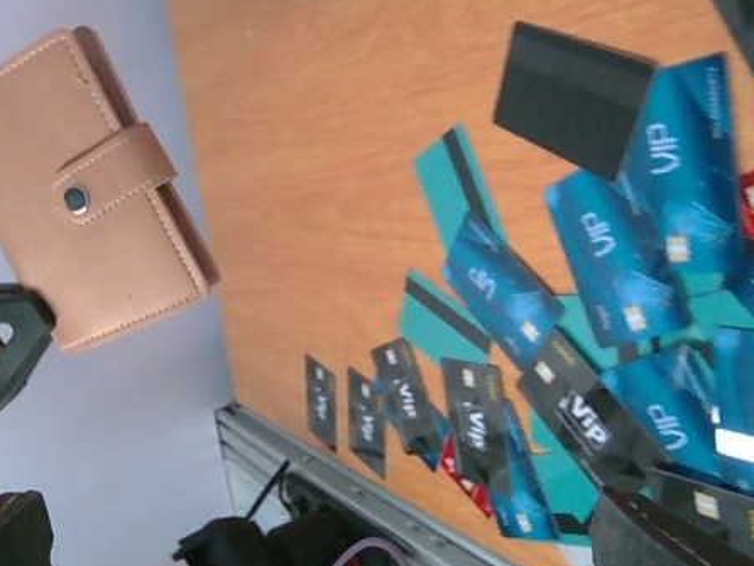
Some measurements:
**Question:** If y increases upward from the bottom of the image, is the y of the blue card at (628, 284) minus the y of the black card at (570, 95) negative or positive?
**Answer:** negative

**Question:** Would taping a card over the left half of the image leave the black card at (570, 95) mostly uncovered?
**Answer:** yes

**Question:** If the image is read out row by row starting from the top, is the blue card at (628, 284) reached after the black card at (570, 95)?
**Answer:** yes

